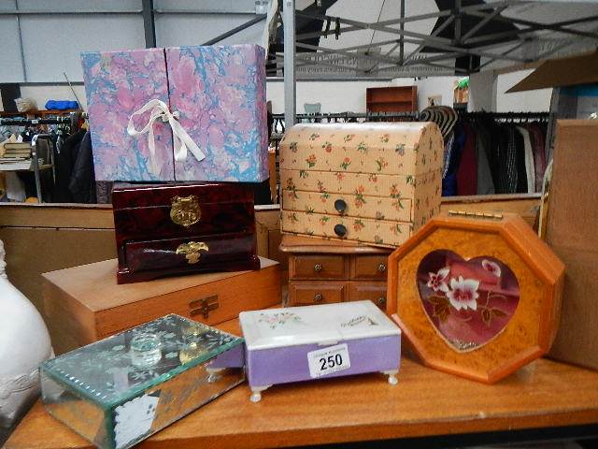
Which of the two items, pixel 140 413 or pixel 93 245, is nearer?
pixel 140 413

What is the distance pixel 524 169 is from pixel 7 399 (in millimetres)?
2613

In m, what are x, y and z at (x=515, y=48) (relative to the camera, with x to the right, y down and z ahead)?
(1.49, -1.21, 3.19)

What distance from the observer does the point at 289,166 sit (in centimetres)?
114

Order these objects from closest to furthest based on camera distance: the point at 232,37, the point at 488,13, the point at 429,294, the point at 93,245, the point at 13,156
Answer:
the point at 429,294 → the point at 93,245 → the point at 488,13 → the point at 13,156 → the point at 232,37

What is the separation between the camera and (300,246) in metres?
1.06

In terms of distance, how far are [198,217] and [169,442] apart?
51 cm

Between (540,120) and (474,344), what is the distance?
112 inches

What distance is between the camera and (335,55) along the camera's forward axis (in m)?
3.83

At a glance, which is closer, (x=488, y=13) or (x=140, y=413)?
(x=140, y=413)

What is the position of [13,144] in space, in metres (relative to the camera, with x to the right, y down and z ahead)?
(-2.13, -0.60, 3.46)

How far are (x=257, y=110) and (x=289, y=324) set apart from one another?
1.56 feet

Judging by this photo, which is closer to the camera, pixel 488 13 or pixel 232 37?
pixel 488 13

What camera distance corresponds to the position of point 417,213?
104cm

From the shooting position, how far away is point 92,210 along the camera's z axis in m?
1.52

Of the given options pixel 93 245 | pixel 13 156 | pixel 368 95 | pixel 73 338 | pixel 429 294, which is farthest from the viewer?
pixel 368 95

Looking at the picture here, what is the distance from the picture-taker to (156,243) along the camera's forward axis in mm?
1049

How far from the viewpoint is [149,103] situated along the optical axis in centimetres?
102

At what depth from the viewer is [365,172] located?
1.06 m

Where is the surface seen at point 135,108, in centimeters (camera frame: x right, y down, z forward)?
(-37, -26, 105)

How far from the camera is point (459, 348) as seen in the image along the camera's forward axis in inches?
32.9

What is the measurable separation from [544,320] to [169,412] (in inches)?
24.0

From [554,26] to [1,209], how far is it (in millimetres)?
2838
